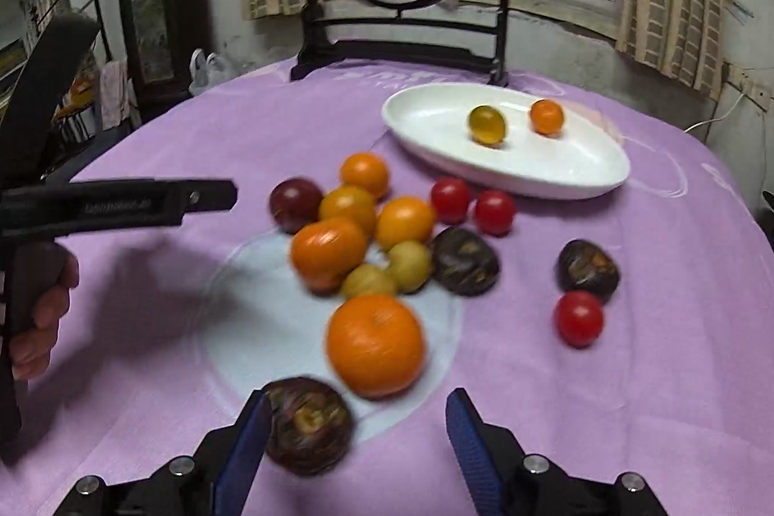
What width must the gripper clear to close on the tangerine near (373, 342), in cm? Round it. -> I'd estimate 4 centimetres.
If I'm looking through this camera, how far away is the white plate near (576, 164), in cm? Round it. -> The white plate near (576, 164) sits about 29 centimetres away.
